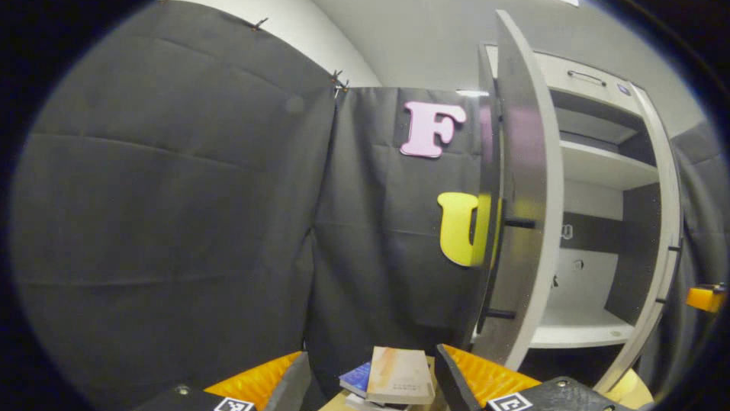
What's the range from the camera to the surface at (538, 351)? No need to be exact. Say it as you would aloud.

four hundred seventy-seven millimetres

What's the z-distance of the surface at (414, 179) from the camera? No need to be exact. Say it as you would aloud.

nine hundred seventy-two millimetres

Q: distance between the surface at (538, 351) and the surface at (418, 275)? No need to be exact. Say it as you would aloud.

five hundred sixty-three millimetres

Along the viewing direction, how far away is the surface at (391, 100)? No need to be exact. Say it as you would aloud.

one thousand seventy-nine millimetres

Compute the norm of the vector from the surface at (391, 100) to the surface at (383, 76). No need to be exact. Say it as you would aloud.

one thousand six hundred five millimetres

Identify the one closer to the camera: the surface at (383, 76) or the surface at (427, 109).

the surface at (427, 109)

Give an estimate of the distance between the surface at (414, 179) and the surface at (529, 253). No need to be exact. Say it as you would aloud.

eight hundred one millimetres

